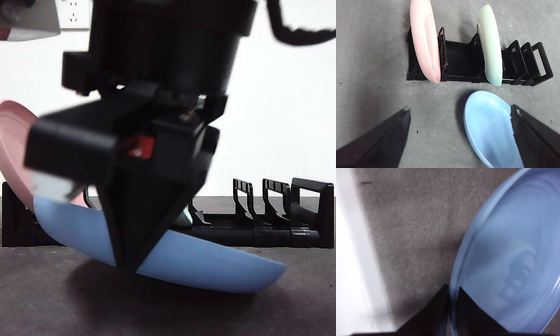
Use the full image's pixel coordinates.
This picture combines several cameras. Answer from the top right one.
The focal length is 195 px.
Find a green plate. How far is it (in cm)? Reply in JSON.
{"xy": [490, 43], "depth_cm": 38.9}
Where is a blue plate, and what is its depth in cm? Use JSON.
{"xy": [490, 127], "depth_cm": 48.7}
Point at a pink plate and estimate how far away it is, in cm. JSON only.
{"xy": [425, 38], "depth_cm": 32.3}
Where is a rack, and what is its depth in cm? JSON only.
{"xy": [457, 60], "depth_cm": 53.0}
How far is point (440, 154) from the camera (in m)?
0.411
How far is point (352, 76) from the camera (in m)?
0.404
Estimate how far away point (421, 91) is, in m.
0.455
